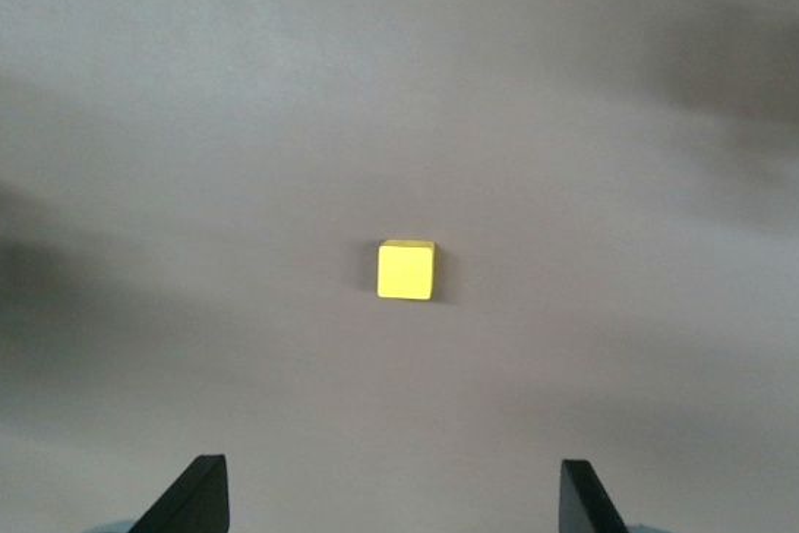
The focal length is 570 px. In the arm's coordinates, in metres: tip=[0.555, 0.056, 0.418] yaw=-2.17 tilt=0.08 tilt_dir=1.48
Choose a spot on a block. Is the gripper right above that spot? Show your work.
Block: pixel (406, 271)
Where the gripper would land: (449, 262)
Gap right in the image ~ -0.039 m
Gap up in the image ~ 0.000 m
Image right, in the arm's axes = (cos(yaw), sin(yaw)) = (cos(-2.17), sin(-2.17)) = (-0.564, -0.826)
Image up, in the arm's axes = (-sin(yaw), cos(yaw)) = (0.826, -0.564)
Move = gap right * image right + gap up * image up = -0.039 * (-0.564, -0.826) + 0.000 * (0.826, -0.564) = (0.022, 0.032) m
Goal = tip + move = (0.555, 0.056) + (0.022, 0.032) = (0.577, 0.088) m
Length of the move = sqrt(0.022**2 + 0.032**2) = 0.039 m
Lined up (within 0.02 m)? 0.039 >= 0.02, so no
